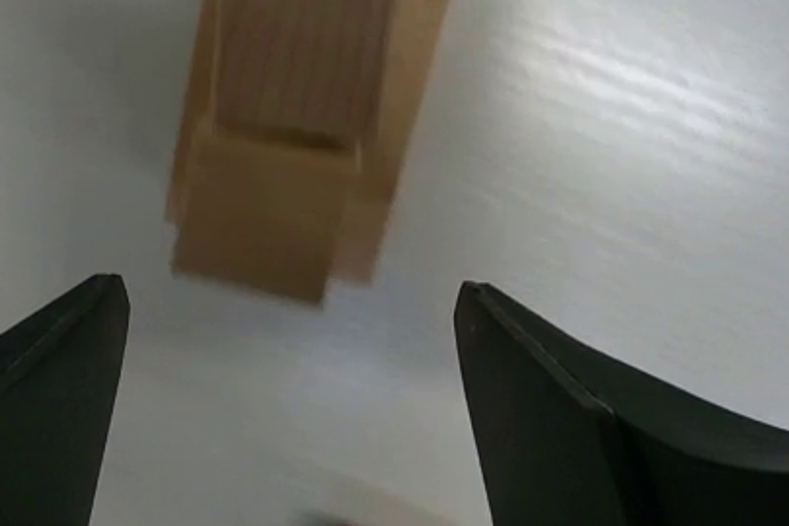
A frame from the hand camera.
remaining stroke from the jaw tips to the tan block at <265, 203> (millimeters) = 7
